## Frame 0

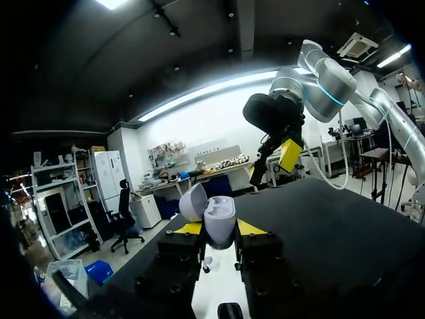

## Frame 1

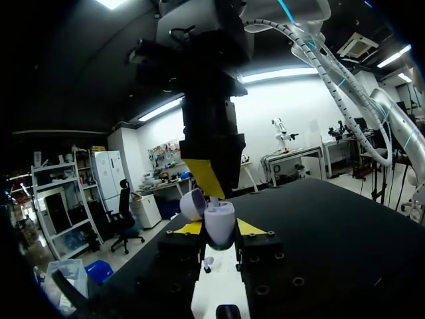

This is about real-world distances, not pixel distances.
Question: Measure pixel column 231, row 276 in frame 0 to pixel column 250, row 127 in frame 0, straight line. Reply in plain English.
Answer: Around 3.06 metres.

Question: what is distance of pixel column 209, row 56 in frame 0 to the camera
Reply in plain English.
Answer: Maybe 2.38 metres.

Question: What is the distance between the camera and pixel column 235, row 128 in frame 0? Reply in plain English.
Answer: It's 3.05 metres away.

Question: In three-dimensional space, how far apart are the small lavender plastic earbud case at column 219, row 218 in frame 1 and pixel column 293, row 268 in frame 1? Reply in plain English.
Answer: Somewhere around 0.19 metres.

